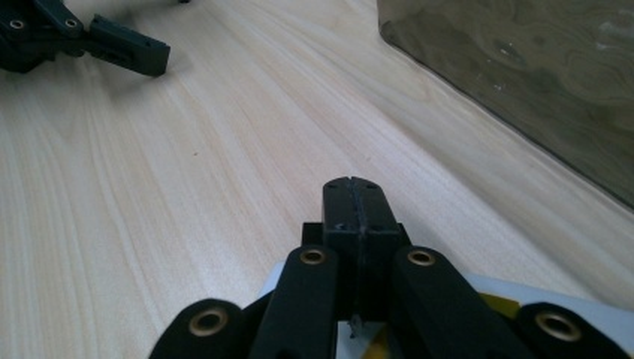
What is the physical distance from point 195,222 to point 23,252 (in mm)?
95

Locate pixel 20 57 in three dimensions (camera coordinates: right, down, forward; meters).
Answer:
(-0.221, -0.091, 0.241)

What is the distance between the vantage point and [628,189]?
0.11 m

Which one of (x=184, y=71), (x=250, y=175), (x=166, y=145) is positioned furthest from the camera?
(x=184, y=71)

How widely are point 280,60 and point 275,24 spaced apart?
3.6 cm

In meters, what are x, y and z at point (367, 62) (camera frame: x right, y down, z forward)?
(0.028, -0.064, 0.178)

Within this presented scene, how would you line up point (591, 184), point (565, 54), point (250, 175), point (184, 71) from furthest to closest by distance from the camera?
1. point (184, 71)
2. point (250, 175)
3. point (591, 184)
4. point (565, 54)

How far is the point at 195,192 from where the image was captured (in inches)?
6.26

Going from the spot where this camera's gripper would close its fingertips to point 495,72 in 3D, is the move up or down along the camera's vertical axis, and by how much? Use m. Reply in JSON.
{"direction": "up", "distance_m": 0.048}

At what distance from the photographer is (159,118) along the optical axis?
19.2 centimetres

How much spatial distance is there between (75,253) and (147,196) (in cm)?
4.2

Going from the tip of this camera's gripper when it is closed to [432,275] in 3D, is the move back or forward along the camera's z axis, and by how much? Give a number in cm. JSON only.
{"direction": "back", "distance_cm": 4.9}

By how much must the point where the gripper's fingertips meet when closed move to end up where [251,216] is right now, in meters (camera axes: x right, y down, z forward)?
(-0.038, 0.010, 0.033)

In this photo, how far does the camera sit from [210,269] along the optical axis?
13.7 centimetres

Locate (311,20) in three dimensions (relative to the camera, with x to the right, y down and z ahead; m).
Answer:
(-0.003, -0.102, 0.207)

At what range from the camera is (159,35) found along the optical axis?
24.0 centimetres

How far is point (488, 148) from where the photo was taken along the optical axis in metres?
0.14

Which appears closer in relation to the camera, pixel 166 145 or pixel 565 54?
pixel 565 54

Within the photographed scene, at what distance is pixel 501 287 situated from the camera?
0.10 m

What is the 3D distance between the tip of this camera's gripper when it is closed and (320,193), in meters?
0.03

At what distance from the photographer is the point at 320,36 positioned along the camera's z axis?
0.20 metres

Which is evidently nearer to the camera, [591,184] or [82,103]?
[591,184]

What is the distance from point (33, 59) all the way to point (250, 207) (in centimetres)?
23.9

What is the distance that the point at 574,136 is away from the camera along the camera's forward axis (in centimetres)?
11.4

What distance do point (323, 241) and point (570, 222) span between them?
98 millimetres

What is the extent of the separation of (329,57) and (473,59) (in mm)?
81

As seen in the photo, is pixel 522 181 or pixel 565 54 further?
pixel 522 181
